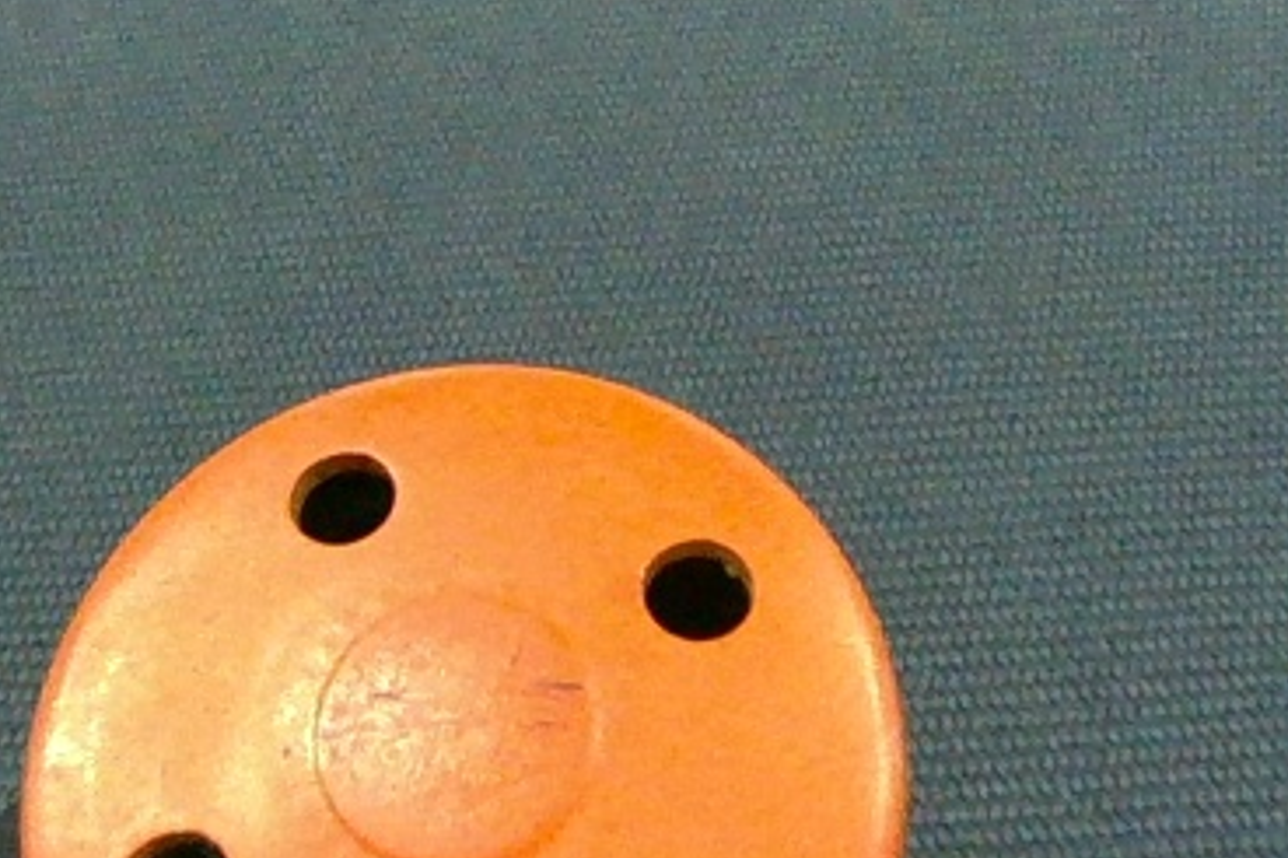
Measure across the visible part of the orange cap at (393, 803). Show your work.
Physical size ≈ 4.5 cm
Edges: (26, 803), (904, 803)
Apparent size = 904 − 26 = 878 px
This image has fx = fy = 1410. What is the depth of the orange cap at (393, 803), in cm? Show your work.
Distance from the camera = focal length × physical size / apparent size = 1410 × 4.5 / 878 = 7.2 cm
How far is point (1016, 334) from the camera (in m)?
0.18
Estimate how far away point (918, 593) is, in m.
0.16
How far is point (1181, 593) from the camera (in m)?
0.16
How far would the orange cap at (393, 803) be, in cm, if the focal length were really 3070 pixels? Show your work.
Distance from the camera = focal length × physical size / apparent size = 3070 × 4.5 / 878 = 15.7 cm
